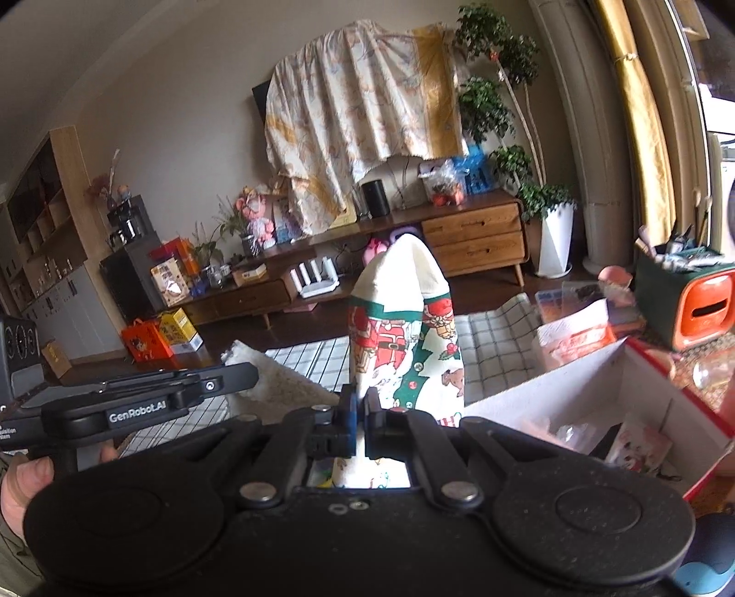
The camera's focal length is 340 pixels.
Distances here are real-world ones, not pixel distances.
Prompt: Determine the distance from point [327, 69] to point [563, 210]. A rough figure will do.
Response: Best guess: 1.5 metres.

Prompt: Is point [316, 143] further back in the scene than point [585, 154]? Reply YES or NO.
Response: YES.

Prompt: How far away does point [327, 69] sit from the point where this was shot? A rough figure will do.
Response: The camera is 1.5 metres from point [327, 69].

